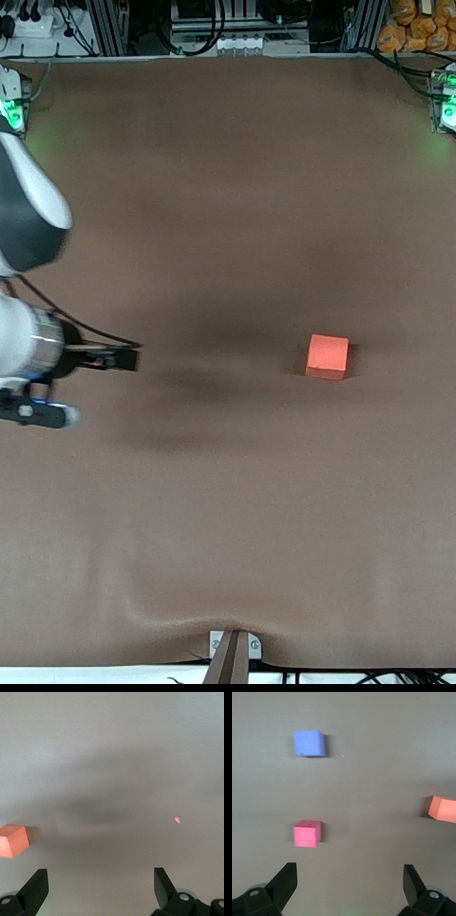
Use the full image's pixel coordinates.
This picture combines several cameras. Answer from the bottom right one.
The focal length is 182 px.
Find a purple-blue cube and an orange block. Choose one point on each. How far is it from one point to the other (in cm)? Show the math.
Purple-blue cube: pixel (309, 742), depth ~ 44.4 cm
Orange block: pixel (446, 809), depth ~ 48.1 cm
Gap across the image ~ 39.1 cm
Depth gap = 48.1 - 44.4 = 3.7 cm
Straight-line distance = sqrt(gap across the image**2 + depth gap**2) = sqrt(39.1**2 + 3.7**2) = 39.3 cm
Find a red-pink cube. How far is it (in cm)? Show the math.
Position in the image: (307, 833)
Opposite edges: (293, 833), (321, 834)
Size in the image = sqrt((321 - 293)**2 + (834 - 833)**2) = 28 px
Physical size ~ 8.0 cm
Distance = focal length * physical size / size in the image = 182 * 8.0 / 28 = 52.0 cm
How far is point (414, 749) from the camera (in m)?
0.501
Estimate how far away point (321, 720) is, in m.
0.486
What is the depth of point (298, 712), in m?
0.482
